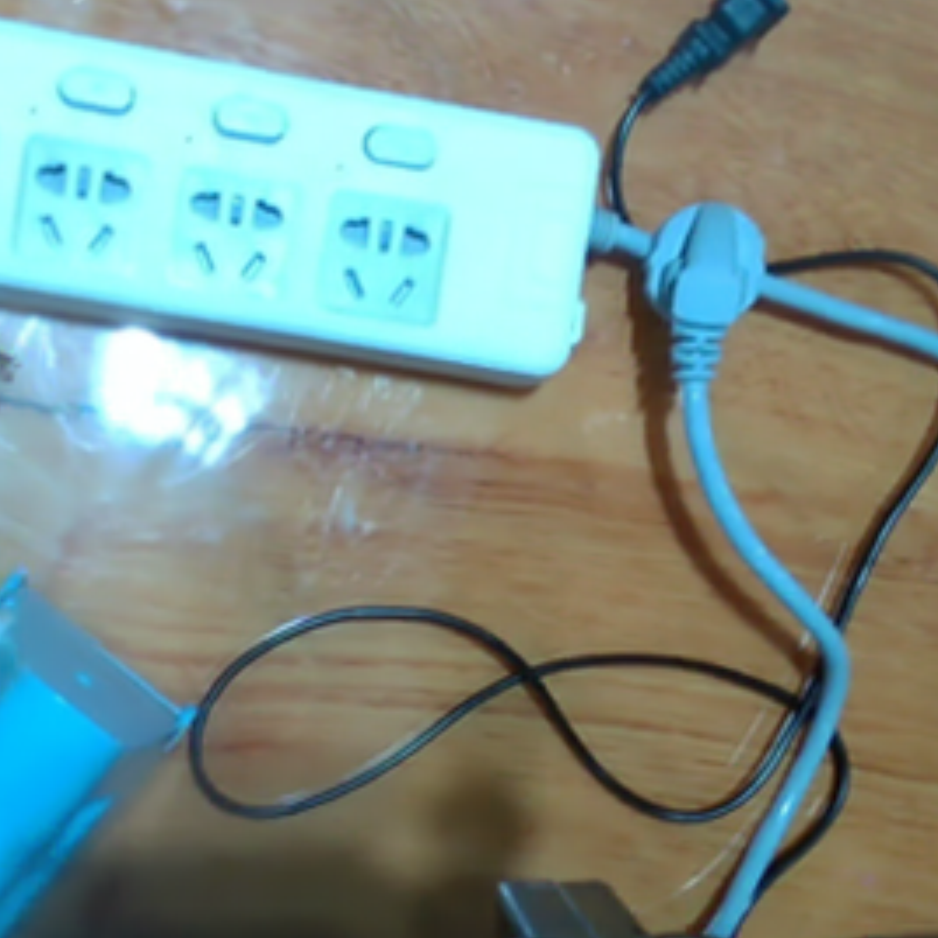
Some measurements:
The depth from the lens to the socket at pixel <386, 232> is 43.8cm.
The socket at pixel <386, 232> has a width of 3.4cm.
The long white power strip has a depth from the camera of 42.9cm.
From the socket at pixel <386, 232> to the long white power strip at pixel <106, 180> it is 7.8cm.
